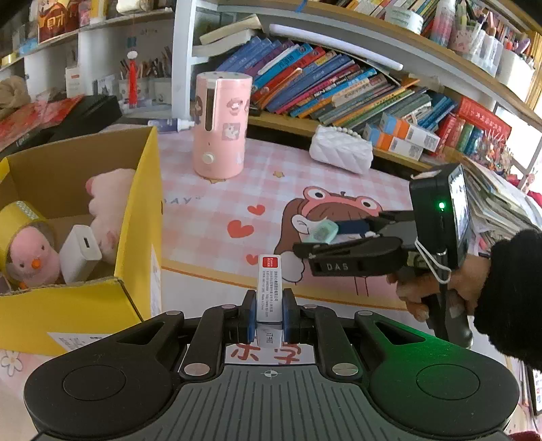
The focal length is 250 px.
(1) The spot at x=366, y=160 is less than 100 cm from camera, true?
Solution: Yes
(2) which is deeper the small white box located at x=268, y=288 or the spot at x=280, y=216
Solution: The spot at x=280, y=216
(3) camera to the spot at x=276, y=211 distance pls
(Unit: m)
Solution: 0.354 m
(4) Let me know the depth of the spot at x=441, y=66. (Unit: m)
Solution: 0.421 m
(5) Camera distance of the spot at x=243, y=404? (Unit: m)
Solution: 0.047 m
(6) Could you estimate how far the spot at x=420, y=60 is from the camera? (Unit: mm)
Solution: 461 mm
